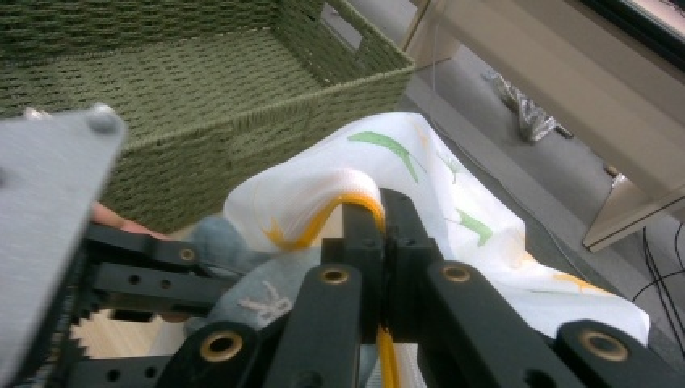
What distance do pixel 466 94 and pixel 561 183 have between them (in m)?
0.665

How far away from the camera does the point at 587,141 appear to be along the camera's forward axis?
4.374ft

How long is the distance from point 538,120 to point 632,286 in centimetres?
86.3

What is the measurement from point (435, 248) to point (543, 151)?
2.049 meters

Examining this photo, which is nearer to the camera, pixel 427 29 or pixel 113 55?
pixel 113 55

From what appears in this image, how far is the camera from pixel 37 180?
68mm

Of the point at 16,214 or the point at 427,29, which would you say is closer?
the point at 16,214

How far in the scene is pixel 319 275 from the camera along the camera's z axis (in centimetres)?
7.0

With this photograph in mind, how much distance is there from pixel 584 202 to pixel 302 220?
1961 mm

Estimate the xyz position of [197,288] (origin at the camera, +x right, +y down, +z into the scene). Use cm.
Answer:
(-5.4, 3.5, 13.2)

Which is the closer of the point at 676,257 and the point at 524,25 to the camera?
the point at 524,25

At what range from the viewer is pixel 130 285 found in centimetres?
11.7

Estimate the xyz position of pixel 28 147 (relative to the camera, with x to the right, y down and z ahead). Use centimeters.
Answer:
(-6.2, -0.9, 6.9)

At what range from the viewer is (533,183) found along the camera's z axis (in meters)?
1.659

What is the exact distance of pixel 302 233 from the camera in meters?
0.128

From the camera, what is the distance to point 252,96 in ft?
1.478

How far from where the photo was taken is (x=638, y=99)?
116.4 cm

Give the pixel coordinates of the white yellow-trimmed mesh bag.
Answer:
(451, 186)
